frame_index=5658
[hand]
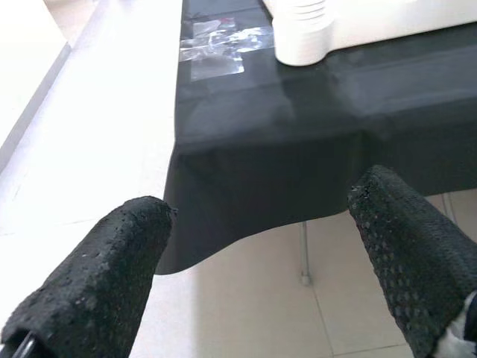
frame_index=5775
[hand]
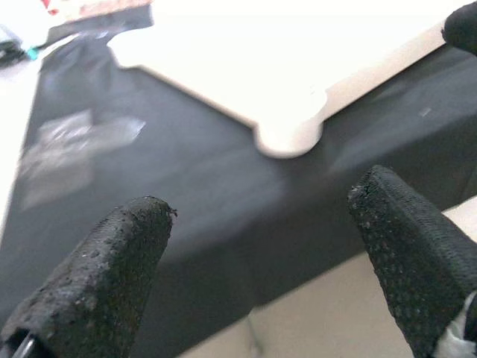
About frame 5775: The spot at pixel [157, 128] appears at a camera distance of 317 mm.
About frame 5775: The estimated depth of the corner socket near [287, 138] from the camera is 236 mm.
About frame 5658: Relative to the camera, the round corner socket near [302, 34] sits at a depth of 259 mm.
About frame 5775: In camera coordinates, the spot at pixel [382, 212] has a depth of 84 mm.
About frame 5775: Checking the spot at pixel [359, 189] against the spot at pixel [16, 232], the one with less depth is the spot at pixel [359, 189].
